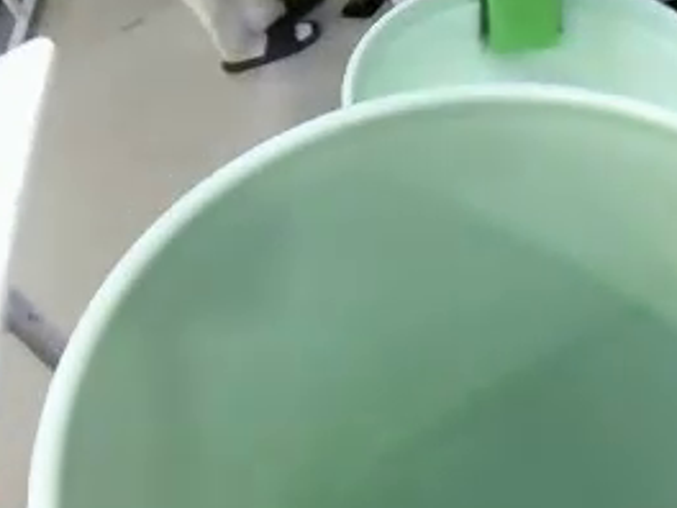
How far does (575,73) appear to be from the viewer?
29.1 centimetres

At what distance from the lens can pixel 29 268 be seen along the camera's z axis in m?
2.313

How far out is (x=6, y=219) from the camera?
0.872 m

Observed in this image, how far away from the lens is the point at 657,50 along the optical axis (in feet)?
0.916

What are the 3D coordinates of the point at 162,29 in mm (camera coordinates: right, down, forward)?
(-552, -694, 2803)

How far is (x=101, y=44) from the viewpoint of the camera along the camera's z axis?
2.909m

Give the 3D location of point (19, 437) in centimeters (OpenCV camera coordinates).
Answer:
(-70.5, 38.7, 192.8)

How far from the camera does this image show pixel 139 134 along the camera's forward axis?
97.31 inches

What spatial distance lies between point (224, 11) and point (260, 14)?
0.106 m

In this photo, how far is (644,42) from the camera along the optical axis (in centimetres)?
28.2

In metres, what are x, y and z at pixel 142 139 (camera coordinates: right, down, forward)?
(-0.529, -0.307, 2.454)

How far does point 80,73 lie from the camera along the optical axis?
2834mm

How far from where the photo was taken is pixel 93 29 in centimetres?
300.6
